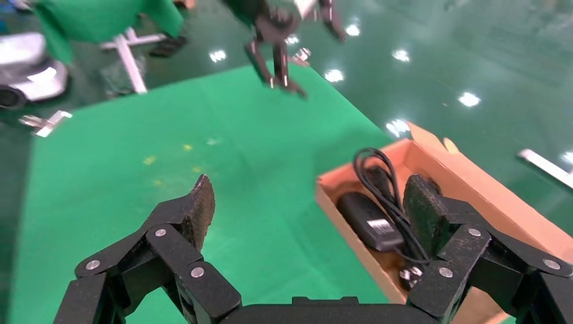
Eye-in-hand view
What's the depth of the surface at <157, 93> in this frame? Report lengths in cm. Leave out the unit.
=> 64.9
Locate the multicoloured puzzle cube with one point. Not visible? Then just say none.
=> none
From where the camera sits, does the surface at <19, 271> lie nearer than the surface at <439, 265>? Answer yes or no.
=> No
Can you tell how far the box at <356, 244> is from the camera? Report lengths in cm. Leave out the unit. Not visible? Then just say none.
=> 37.3
